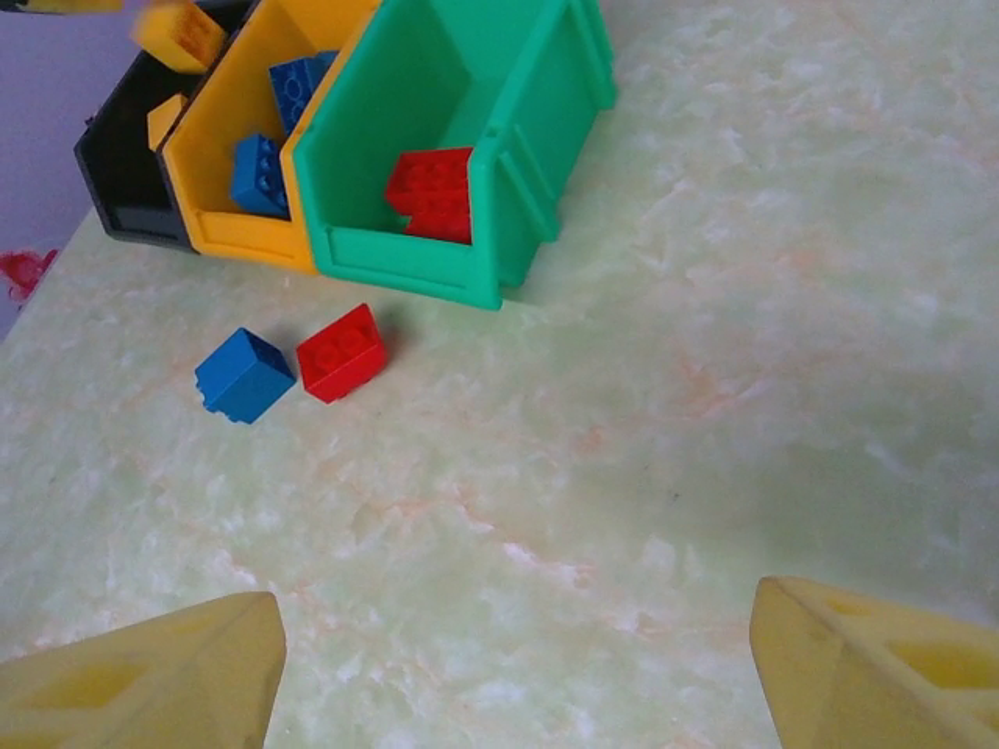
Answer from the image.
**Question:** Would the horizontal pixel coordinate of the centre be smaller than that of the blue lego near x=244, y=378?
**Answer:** No

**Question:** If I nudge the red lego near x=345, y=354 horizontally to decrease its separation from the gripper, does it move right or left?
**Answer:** Right

